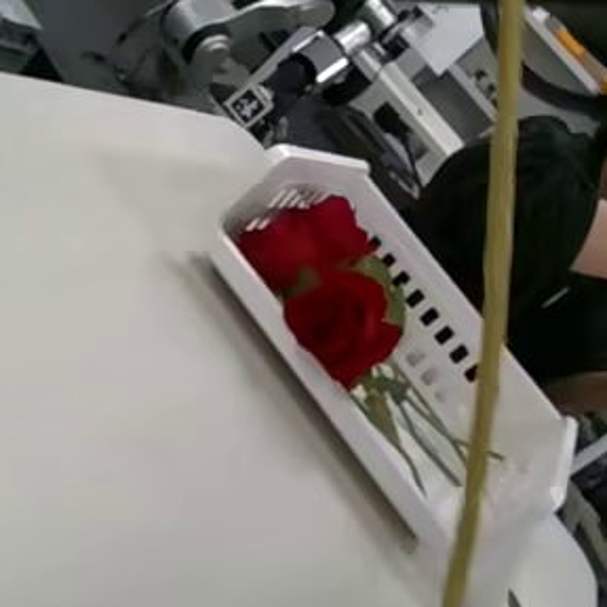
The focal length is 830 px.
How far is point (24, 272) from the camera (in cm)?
51.9
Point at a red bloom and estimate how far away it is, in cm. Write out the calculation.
Location: (344, 323)
Edge pixels: (316, 286), (381, 361)
Apparent span = √((381 - 316)² + (361 - 286)²) = 99 px
Actual span ≈ 8.0 cm
Distance = focal length × actual span / apparent span = 830 × 8.0 / 99 = 67.1 cm
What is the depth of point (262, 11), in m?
2.181
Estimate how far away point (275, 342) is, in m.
0.688
